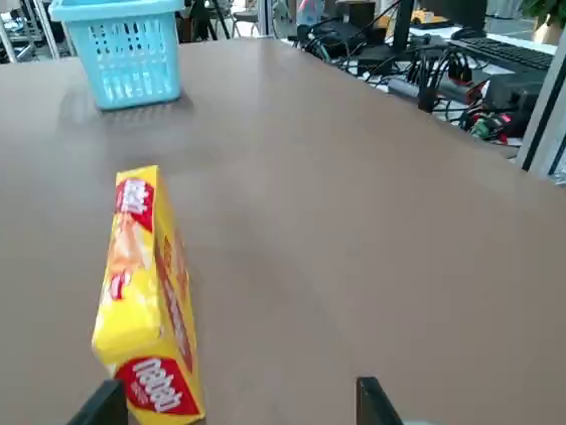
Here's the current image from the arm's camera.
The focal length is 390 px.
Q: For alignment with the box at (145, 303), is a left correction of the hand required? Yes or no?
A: Yes
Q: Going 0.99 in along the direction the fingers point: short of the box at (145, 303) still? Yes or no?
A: Yes
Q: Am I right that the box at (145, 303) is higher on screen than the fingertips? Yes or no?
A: Yes
